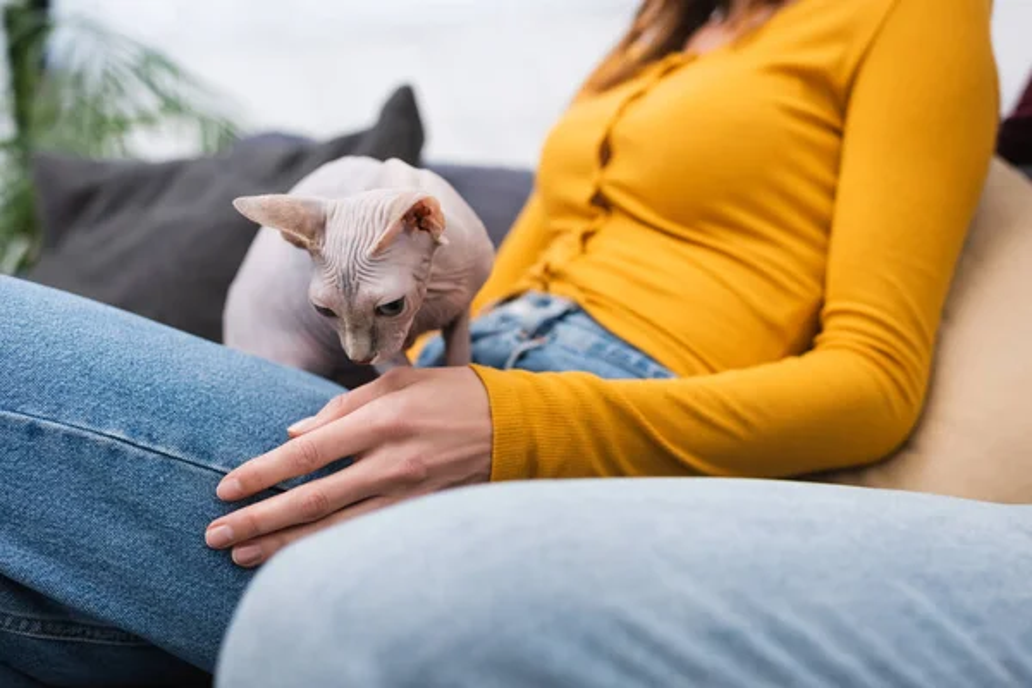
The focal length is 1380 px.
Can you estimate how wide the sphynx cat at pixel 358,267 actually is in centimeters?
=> 17 centimeters
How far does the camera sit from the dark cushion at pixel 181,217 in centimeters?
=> 141 centimeters
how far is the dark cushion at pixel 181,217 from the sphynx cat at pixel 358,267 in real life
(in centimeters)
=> 64 centimeters
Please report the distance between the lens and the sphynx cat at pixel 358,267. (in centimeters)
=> 82 centimeters
